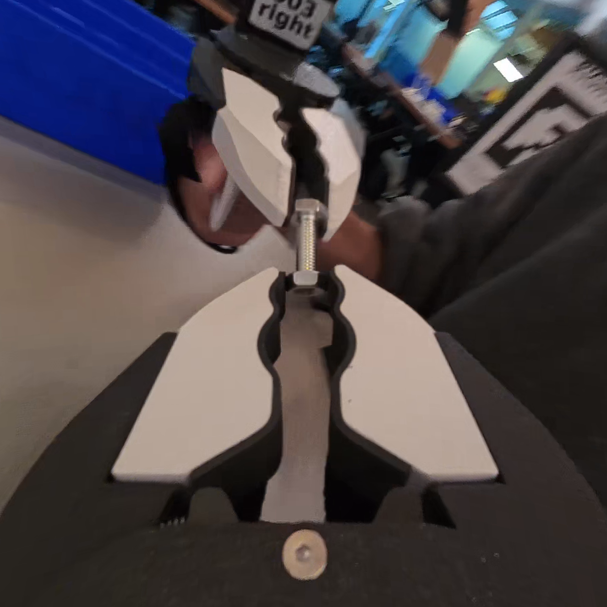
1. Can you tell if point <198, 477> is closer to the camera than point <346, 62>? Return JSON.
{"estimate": true}
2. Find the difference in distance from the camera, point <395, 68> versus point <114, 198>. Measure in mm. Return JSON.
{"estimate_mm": 2566}
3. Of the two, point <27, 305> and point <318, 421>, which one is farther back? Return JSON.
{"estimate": "point <318, 421>"}
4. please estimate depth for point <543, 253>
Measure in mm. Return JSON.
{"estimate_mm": 323}
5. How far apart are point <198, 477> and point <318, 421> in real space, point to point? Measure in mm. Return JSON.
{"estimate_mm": 259}
